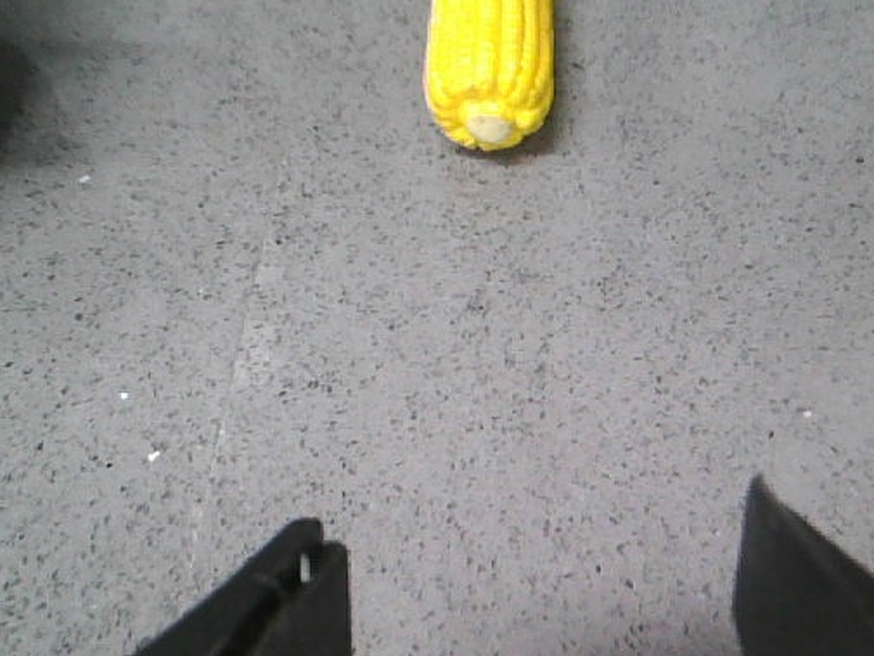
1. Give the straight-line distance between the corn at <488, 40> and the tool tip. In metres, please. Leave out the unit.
0.257
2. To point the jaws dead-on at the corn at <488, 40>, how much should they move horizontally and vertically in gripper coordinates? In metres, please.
left 0.017 and up 0.063
